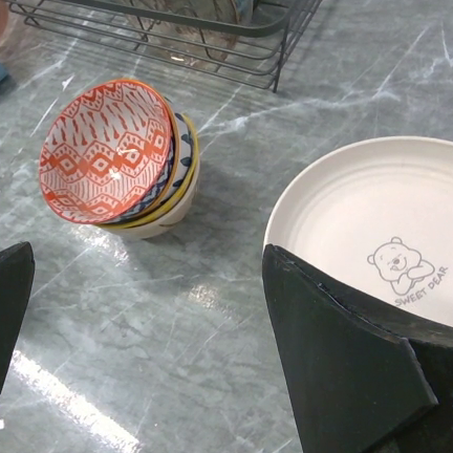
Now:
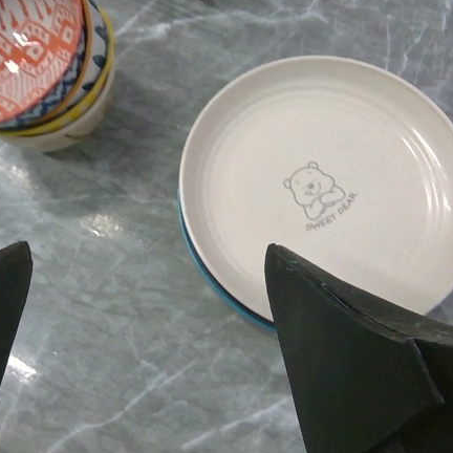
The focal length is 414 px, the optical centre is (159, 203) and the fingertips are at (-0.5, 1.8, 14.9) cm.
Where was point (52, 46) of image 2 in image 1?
[147, 151]
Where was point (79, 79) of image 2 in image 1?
[170, 179]
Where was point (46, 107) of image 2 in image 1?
[144, 205]
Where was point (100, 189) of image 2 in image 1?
[191, 269]
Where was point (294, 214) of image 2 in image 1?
[380, 290]
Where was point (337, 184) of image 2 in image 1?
[424, 258]
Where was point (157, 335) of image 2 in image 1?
[251, 410]
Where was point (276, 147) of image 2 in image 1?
[357, 224]
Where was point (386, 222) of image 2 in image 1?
out of view
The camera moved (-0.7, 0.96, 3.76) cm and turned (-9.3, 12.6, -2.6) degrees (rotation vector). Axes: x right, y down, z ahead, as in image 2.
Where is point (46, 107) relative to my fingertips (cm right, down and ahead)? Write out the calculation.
Match in image 1: (144, 205)
Lens distortion: small
Corrected for the turn = (144, 205) rotated by (9.3, -12.6, 2.6) degrees = (51, 133)
Disparity in y = 133 - 107 = 26 px
Pixels from centre = 133 - 203 = -70 px
Depth = (focal length * move down - pixels from centre * move ahead) / disparity = (414 * 0.96 - (-70) * 3.76) / 26 = (397.44 - (-263.2)) / 26 = 660.64 / 26 = 25.4 cm
Right of the camera = (x - centre x) * depth / focal length = (46 - 159) * 25.4 / 414 = -6.9 cm
Down from the camera = (y - centre y) * depth / focal length = (107 - 203) * 25.4 / 414 = -5.9 cm
Offset = (right, down, depth) - fingertips = (-6.9, -5.9, 25.4) - (-0.5, 1.8, 14.9) = (-6.4, -7.7, 10.5) cm
If I closed now, would that point be between the fingertips? no
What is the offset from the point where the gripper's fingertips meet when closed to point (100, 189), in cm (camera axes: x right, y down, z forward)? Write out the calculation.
Match in image 1: (191, 269)
Lens distortion: small
Corrected for the turn = (191, 269) rotated by (9.3, -12.6, 2.6) degrees = (98, 201)
Disparity in y = 201 - 189 = 12 px
Pixels from centre = 201 - 203 = -2 px
Depth = (focal length * move down - pixels from centre * move ahead) / disparity = (414 * 0.96 - (-2) * 3.76) / 12 = (397.44 - (-7.52)) / 12 = 404.96 / 12 = 33.7 cm
Right of the camera = (x - centre x) * depth / focal length = (100 - 159) * 33.7 / 414 = -4.8 cm
Down from the camera = (y - centre y) * depth / focal length = (189 - 203) * 33.7 / 414 = -1.1 cm
Offset = (right, down, depth) - fingertips = (-4.8, -1.1, 33.7) - (-0.5, 1.8, 14.9) = (-4.3, -2.9, 18.8) cm
If I closed now, would that point be between the fingertips? no
